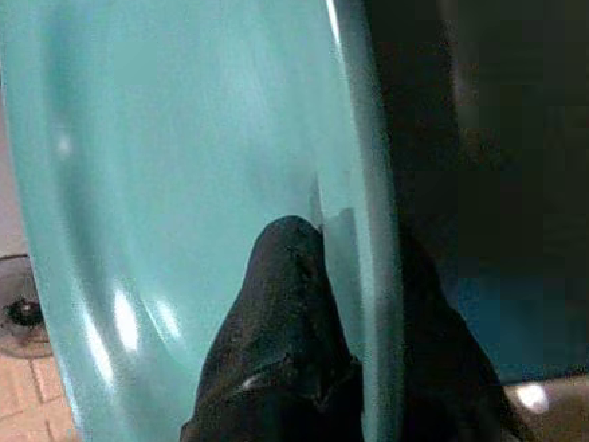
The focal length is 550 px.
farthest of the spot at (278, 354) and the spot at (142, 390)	spot at (142, 390)
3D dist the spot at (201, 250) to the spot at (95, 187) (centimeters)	7
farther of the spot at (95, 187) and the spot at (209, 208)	spot at (95, 187)
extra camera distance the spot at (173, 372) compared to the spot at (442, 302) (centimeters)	11
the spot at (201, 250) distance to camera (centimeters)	15
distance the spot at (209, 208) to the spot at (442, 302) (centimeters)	8
